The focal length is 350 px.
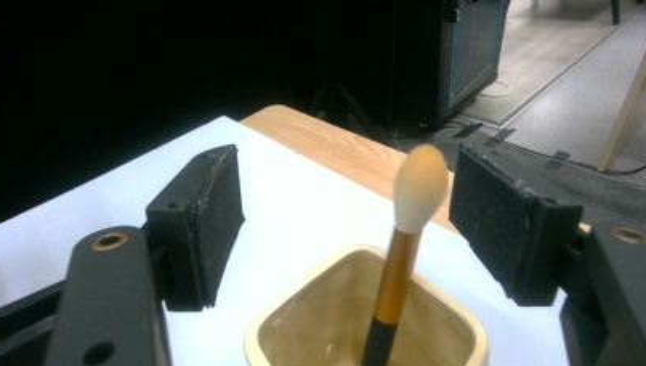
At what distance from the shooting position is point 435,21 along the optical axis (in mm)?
1249

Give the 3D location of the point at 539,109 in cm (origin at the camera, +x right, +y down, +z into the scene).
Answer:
(104.1, -35.1, 166.7)

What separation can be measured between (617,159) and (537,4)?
7.157 ft

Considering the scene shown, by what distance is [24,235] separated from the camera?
0.418 m

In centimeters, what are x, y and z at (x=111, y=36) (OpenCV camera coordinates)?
(-49.4, -34.2, 79.9)

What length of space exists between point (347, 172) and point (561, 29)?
2713 mm

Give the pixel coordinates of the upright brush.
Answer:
(407, 235)

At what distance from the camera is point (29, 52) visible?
27.27 inches

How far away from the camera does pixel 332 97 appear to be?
148.4 cm

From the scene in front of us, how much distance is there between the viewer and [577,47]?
2.114 meters

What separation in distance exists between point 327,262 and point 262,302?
0.141 metres

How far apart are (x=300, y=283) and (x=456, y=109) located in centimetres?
167.9

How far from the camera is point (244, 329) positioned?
0.904 ft

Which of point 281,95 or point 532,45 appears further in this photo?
point 532,45

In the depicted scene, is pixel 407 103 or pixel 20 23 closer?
pixel 20 23

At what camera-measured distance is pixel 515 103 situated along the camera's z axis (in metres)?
1.743

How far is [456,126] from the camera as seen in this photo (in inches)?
65.71

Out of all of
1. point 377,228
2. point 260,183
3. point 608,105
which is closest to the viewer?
point 377,228
